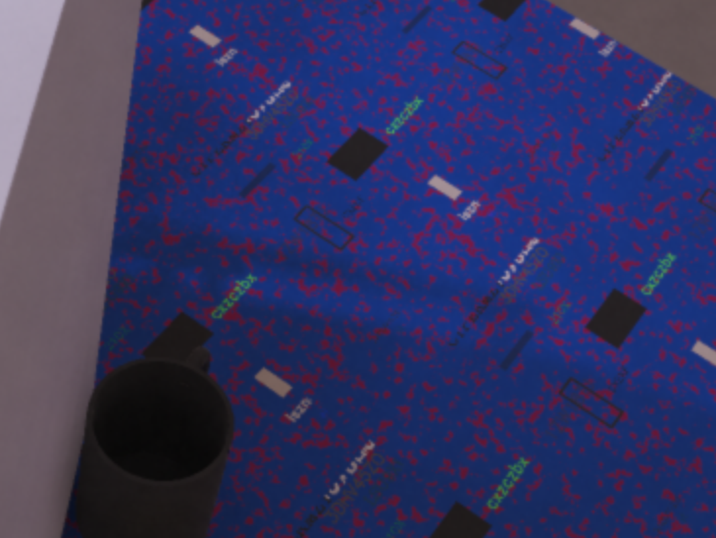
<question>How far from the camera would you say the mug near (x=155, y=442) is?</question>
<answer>96.7 cm</answer>
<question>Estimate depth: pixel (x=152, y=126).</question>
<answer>113.5 cm</answer>
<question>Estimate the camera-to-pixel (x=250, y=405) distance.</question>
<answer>101.7 cm</answer>
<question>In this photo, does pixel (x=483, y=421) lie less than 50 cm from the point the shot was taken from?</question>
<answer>no</answer>
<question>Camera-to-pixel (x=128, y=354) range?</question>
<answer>102.1 cm</answer>
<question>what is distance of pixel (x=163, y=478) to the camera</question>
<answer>97.0 cm</answer>
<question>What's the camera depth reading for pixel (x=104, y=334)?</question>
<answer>102.6 cm</answer>
